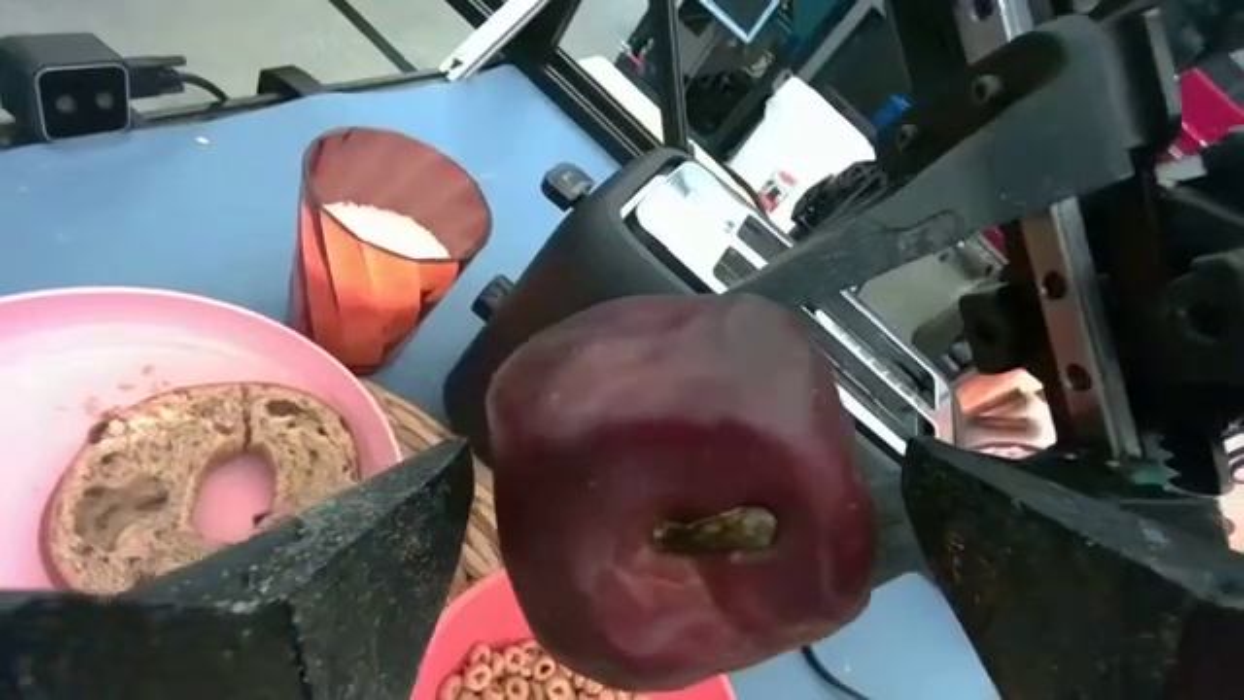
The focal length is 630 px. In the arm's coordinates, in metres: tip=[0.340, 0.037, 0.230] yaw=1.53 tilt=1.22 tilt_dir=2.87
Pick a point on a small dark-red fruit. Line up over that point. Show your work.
Small dark-red fruit: at (671, 489)
Going straight down, the gripper lands at: (686, 460)
Error right in the image ≈ -0.013 m
Error up in the image ≈ -0.018 m
Image right, in the arm's axes = (cos(yaw), sin(yaw)) = (cos(1.53), sin(1.53)) = (0.041, 0.999)
Image up, in the arm's axes = (-sin(yaw), cos(yaw)) = (-0.999, 0.041)
Move = error right × image right + error up × image up = -0.013 × (0.041, 0.999) + (-0.018) × (-0.999, 0.041) = (0.017, -0.014) m
New position = tip + move = (0.340, 0.037) + (0.017, -0.014) = (0.357, 0.023) m
Length of the move = √(0.017² + (-0.014)²) = 0.022 m
Lined up to begin with (within 0.02 m)? 0.022 ≥ 0.02, so no
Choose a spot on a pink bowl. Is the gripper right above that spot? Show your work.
Pink bowl: at (496, 650)
Going straight down, the gripper lands at: (686, 460)
Error right in the image ≈ 0.046 m, after correcting for the viewing angle (in raw pixels, the point is left of the landing spot)
Error up in the image ≈ 0.041 m, after correcting for the viewing angle (in raw pixels, the point is below the landing spot)
Image right, in the arm's axes = (cos(yaw), sin(yaw)) = (cos(1.53), sin(1.53)) = (0.041, 0.999)
Image up, in the arm's axes = (-sin(yaw), cos(yaw)) = (-0.999, 0.041)
Move = error right × image right + error up × image up = 0.046 × (0.041, 0.999) + 0.041 × (-0.999, 0.041) = (-0.039, 0.048) m
New position = tip + move = (0.340, 0.037) + (-0.039, 0.048) = (0.301, 0.085) m
Length of the move = √((-0.039)² + 0.048²) = 0.062 m
Lined up (within 0.02 m)? 0.062 ≥ 0.02, so no
